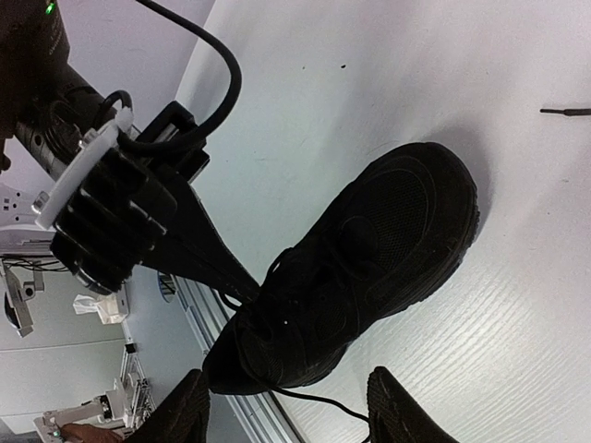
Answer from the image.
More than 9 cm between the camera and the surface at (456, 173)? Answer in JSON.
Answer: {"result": true}
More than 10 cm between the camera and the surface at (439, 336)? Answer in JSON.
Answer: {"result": true}
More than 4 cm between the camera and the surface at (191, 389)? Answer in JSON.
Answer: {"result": true}
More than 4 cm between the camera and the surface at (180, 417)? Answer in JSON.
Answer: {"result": true}
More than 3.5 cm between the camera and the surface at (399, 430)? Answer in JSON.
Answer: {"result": true}
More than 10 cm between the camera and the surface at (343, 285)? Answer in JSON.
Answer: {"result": true}
